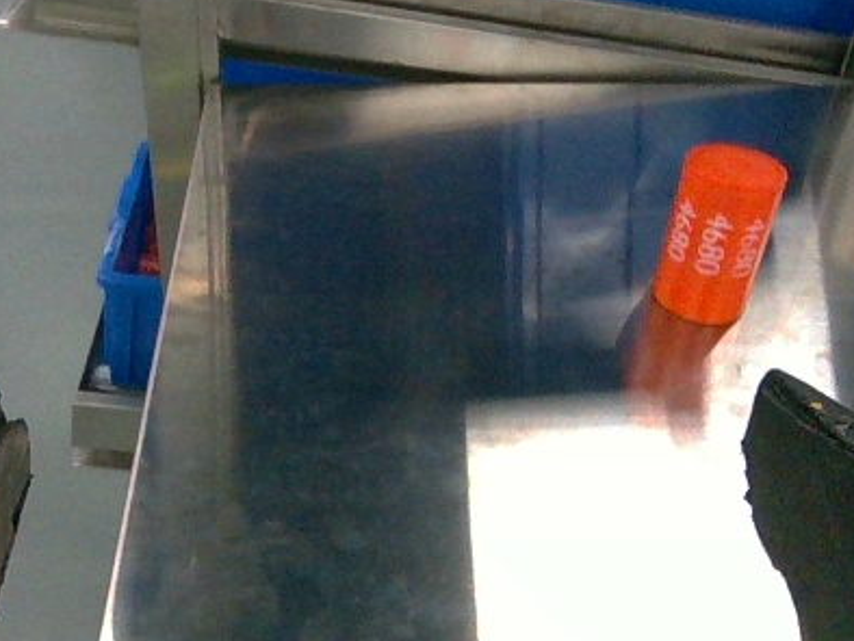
Q1. Okay, and how long is the orange disc at (731, 182), in cm?
A1. 9 cm

